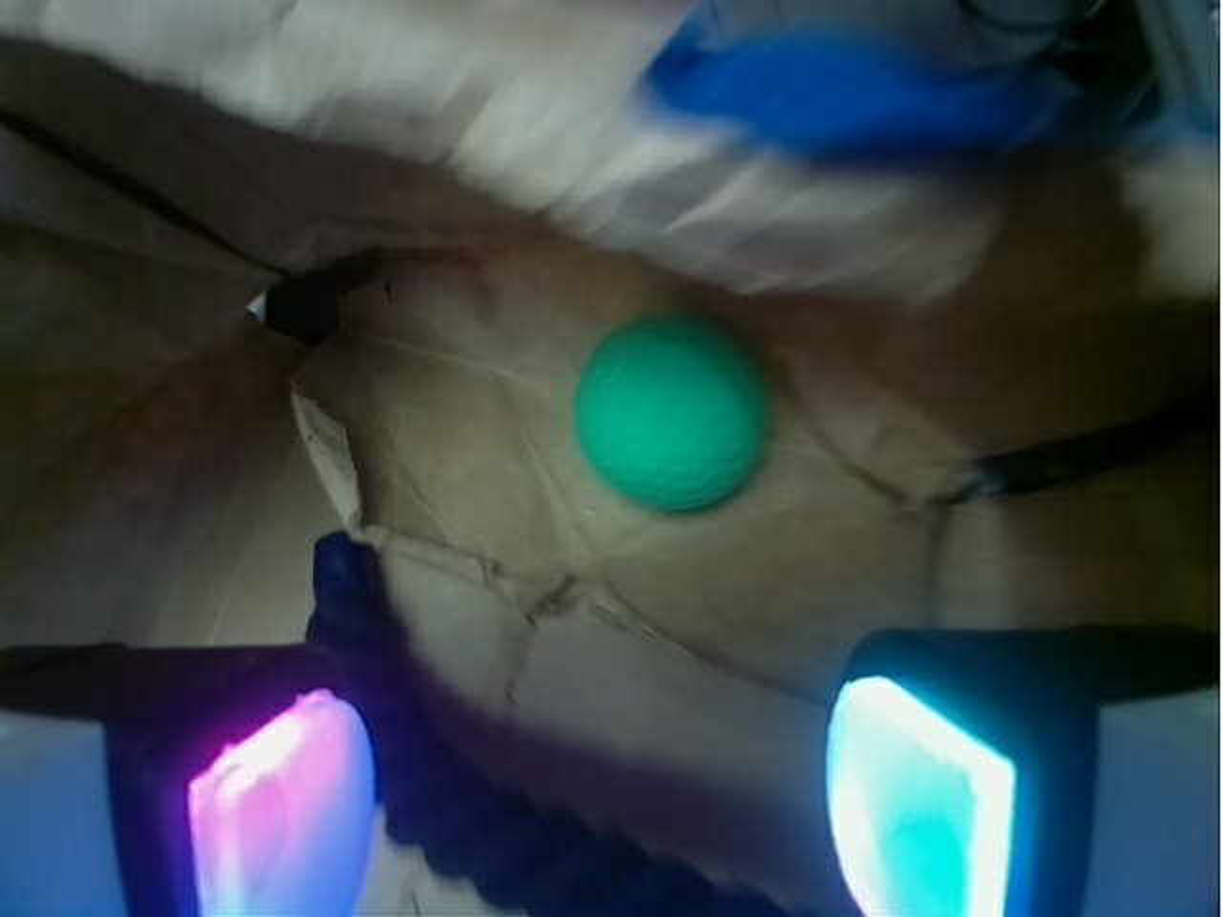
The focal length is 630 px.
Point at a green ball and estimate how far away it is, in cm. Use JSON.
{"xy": [673, 415], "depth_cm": 12.0}
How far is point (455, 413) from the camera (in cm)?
14.5
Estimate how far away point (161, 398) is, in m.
0.13
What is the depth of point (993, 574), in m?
0.12
